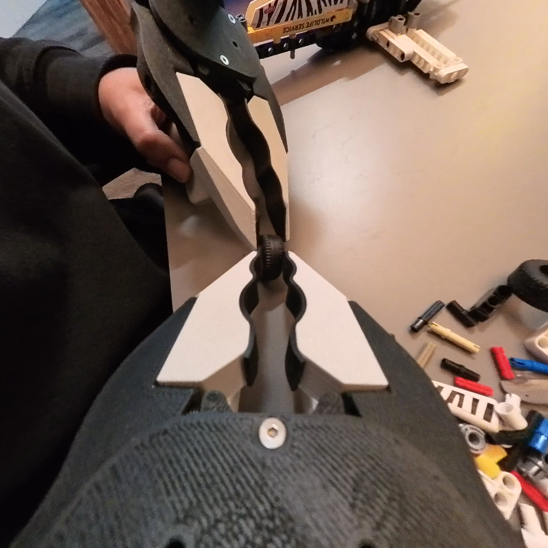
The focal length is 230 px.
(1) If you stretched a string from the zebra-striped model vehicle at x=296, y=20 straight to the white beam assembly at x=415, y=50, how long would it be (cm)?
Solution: 10.7 cm.
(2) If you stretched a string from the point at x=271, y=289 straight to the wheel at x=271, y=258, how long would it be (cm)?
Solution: 3.0 cm.
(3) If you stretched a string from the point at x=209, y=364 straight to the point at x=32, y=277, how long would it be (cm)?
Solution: 14.7 cm.
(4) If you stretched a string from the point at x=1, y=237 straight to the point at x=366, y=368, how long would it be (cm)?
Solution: 19.9 cm.
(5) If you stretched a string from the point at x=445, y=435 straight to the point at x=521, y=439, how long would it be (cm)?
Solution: 9.6 cm.
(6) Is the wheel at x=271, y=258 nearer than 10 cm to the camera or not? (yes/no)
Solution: No.
